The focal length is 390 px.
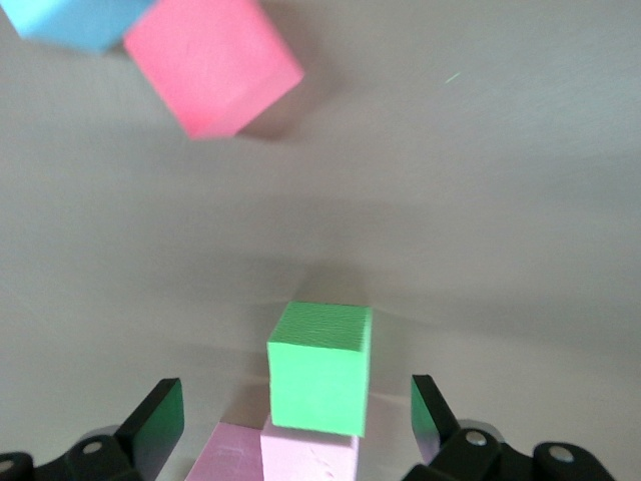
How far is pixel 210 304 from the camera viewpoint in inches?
11.86

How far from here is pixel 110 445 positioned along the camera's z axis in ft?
0.340

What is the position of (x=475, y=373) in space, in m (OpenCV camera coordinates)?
(0.111, 0.095, 0.280)

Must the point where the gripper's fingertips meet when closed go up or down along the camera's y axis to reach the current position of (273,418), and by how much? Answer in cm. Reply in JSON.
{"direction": "down", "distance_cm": 5.3}

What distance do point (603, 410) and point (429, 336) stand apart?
13.2 centimetres

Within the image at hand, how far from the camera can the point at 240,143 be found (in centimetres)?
26.2

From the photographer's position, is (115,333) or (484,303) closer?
(484,303)

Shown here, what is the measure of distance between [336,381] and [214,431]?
157 millimetres

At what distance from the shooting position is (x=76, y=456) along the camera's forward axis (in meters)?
0.099

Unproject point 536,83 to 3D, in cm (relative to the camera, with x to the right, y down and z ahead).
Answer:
(12.3, -9.1, 22.1)

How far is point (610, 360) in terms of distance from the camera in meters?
0.260

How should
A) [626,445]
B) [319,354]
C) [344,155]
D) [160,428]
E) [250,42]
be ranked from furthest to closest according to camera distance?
[626,445] > [344,155] > [319,354] > [250,42] > [160,428]

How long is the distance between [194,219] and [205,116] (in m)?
0.102

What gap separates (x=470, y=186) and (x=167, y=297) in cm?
23.8

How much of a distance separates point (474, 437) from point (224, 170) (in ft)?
0.732

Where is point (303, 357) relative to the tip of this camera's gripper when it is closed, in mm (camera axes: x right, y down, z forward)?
(-1, 9, 69)

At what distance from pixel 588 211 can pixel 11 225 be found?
1.403 ft

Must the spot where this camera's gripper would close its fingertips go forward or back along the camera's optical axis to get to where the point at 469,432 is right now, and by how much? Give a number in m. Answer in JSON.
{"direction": "back", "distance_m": 0.055}

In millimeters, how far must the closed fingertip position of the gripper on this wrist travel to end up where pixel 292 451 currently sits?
119

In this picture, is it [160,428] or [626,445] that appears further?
[626,445]

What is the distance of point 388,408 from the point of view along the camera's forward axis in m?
0.301

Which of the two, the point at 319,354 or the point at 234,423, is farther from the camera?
the point at 234,423

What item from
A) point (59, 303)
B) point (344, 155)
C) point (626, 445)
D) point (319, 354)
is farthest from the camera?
point (59, 303)

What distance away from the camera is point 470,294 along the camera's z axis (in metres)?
0.264

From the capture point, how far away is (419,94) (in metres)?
0.234

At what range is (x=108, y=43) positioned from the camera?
0.238m

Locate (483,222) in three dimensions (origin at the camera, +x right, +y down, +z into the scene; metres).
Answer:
(0.103, -0.012, 0.249)
